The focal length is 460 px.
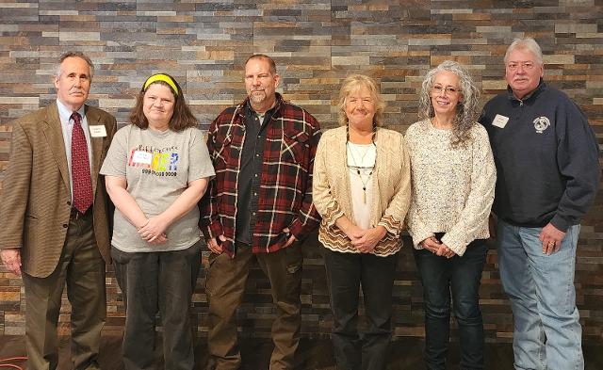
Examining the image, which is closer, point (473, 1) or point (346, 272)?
point (346, 272)

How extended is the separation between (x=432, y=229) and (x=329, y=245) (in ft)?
1.63

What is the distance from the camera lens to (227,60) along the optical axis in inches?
114

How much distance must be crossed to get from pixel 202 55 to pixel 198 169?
1016mm

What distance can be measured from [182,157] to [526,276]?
1.81 m

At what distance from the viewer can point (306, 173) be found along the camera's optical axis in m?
2.39

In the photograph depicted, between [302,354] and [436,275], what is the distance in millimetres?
1035

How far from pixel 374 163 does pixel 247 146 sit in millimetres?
664

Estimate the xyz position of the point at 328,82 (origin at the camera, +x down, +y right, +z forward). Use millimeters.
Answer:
(-646, 169, 2877)

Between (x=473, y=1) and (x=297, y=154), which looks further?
(x=473, y=1)

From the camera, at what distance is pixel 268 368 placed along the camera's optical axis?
8.49 ft

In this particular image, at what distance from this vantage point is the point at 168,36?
2.89m

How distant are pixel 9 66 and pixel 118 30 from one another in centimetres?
74

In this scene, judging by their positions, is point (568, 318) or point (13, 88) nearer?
point (568, 318)

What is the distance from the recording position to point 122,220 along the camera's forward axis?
7.23 ft

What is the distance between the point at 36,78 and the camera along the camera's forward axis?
9.64 ft

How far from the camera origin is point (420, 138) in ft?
7.29

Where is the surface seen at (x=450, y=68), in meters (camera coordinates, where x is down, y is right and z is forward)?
(-0.57, 0.72, 2.22)

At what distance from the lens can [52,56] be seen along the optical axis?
115 inches

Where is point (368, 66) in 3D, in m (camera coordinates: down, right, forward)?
(-0.74, 0.42, 2.87)

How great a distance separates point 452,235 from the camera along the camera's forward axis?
2.11m
